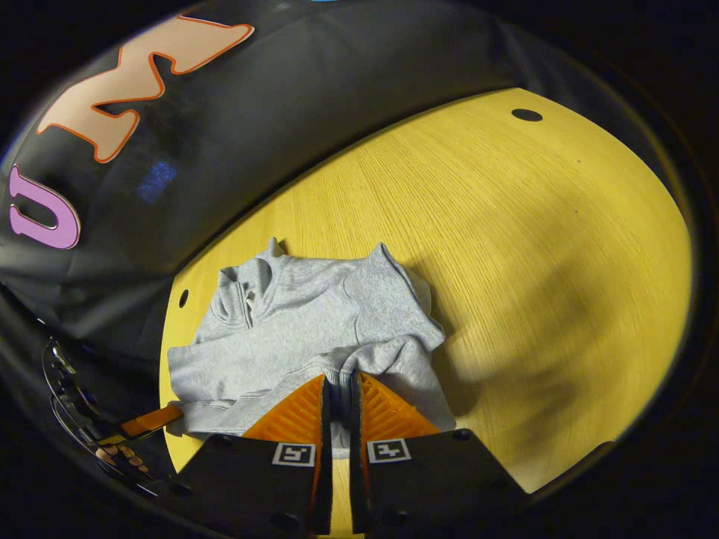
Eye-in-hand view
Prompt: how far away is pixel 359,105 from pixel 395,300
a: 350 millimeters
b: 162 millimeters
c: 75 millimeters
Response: a

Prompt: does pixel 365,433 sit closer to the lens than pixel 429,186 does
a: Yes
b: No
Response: a

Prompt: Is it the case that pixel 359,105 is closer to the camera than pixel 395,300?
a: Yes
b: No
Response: b

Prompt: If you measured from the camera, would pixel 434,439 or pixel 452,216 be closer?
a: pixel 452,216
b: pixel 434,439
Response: b

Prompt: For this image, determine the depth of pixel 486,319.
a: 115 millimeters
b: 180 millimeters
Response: b

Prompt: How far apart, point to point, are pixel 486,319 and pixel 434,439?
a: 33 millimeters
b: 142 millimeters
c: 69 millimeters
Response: b

